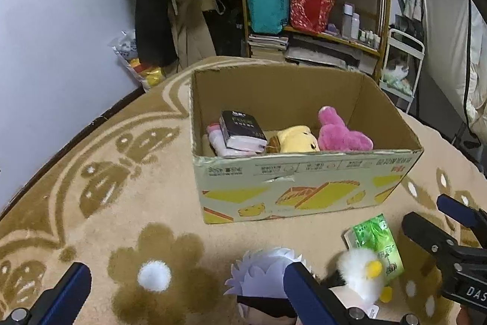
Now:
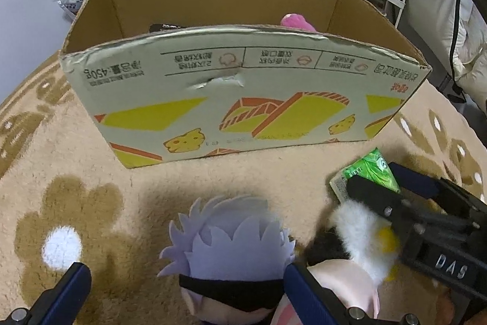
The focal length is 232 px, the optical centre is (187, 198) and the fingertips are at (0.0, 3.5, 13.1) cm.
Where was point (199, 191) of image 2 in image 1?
[256, 243]
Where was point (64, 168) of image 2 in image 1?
[155, 217]
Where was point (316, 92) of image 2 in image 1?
[337, 181]
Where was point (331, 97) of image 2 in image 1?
[348, 183]
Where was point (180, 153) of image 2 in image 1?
[246, 217]
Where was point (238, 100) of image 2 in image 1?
[289, 188]
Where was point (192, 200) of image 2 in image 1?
[248, 250]
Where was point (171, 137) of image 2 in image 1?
[243, 207]
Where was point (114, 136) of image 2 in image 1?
[209, 203]
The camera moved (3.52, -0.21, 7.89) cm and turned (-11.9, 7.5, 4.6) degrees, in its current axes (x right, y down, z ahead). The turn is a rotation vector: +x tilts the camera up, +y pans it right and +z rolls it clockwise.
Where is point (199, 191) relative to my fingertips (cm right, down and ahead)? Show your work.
Match in image 1: (256, 243)
Lens distortion: too large to triangulate
Depth ≈ 16.7 cm
Right of the camera = (x - centre x) × depth / focal length = (199 - 187) × 16.7 / 232 = 0.9 cm
Down from the camera = (y - centre y) × depth / focal length = (191 - 198) × 16.7 / 232 = -0.5 cm
Offset = (right, down, depth) - fingertips = (0.9, -0.5, 16.7) - (0.0, 3.5, 13.1) = (0.9, -4.0, 3.6) cm
Is that point where the fingertips would close? no
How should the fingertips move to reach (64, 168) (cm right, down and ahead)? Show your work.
Match in image 1: (155, 217)
Lens distortion: too large to triangulate
Depth ≈ 18.1 cm
Right of the camera ≈ -10.8 cm
Down from the camera ≈ -2.6 cm
Offset = (right, down, depth) - fingertips = (-10.8, -2.6, 18.1) - (0.0, 3.5, 13.1) = (-10.8, -6.1, 5.0) cm
Is that point where the fingertips would close? no
